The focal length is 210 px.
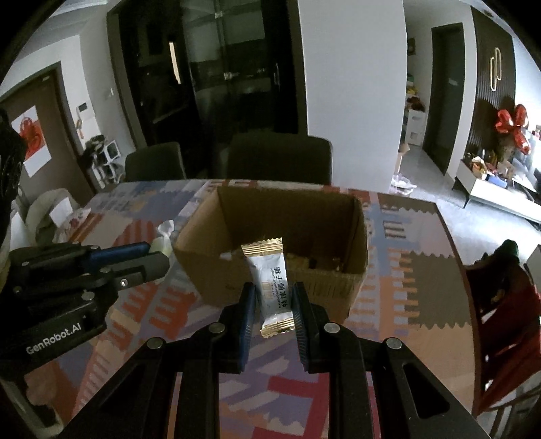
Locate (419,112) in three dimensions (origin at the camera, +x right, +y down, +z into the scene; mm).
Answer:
(2214, -1822, 2201)

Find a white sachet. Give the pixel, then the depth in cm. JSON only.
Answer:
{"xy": [273, 287], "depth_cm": 11.6}

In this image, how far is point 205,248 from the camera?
32.0cm

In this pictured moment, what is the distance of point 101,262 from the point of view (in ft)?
0.336

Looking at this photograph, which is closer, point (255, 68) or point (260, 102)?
point (255, 68)

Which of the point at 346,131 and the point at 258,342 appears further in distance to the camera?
the point at 346,131

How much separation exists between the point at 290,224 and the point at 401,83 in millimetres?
1169

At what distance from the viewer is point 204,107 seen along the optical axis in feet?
4.234

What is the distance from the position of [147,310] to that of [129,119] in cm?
184.6

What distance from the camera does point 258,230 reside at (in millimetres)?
376

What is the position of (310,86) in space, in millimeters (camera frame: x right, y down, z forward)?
(211, -834, 965)

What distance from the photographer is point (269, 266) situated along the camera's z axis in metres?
0.119

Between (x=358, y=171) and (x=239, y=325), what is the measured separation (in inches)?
55.50

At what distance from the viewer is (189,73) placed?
1097 millimetres

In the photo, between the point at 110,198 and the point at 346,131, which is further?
the point at 346,131

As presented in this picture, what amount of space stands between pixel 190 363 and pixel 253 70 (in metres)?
1.467

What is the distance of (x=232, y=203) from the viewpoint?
0.349 m

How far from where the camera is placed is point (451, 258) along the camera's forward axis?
34.3 cm
